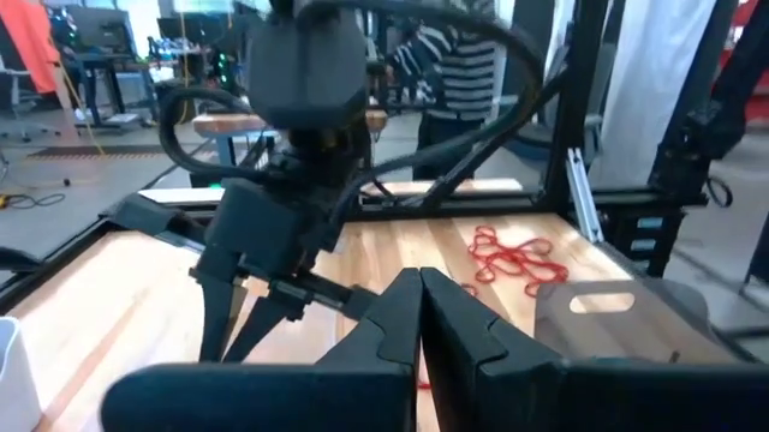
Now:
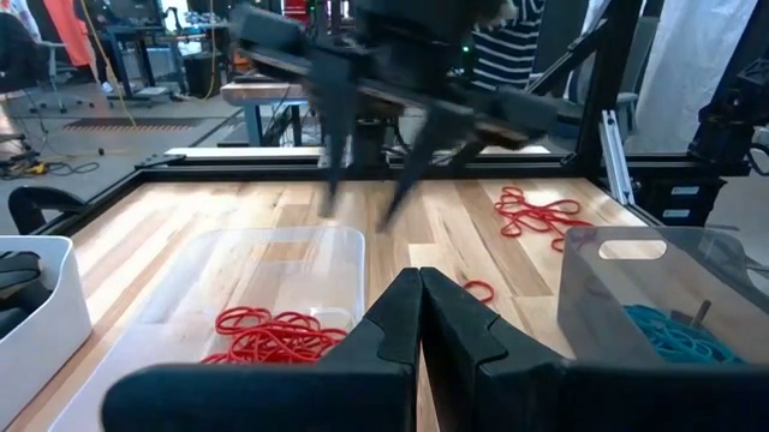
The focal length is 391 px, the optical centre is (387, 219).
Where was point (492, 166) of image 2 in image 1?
[465, 204]
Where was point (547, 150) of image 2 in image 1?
[518, 184]
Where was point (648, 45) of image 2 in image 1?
[609, 69]
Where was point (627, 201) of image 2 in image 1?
[596, 238]
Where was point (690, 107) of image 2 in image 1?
[649, 129]
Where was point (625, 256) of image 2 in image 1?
[595, 309]
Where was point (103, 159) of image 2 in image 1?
[69, 189]
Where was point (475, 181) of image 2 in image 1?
[448, 220]
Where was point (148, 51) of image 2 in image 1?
[118, 77]
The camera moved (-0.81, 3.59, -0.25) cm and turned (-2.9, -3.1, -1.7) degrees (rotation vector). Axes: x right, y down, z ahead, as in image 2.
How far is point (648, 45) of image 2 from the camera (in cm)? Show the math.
Match in image 1: (609, 69)
Lens distortion: small
Without the rotation = (609, 69) rotated by (2.9, 3.1, 1.7) degrees = (648, 48)
Disparity in y = 48 - 45 = 3 px, too small to triangulate
Depth by eye ≈ 240.1 cm
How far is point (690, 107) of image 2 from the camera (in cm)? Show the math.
Match in image 1: (649, 129)
Lens distortion: small
Without the rotation = (649, 129) rotated by (2.9, 3.1, 1.7) degrees = (688, 112)
Disparity in y = 112 - 107 = 5 px, too small to triangulate
Depth by eye ≈ 208.6 cm
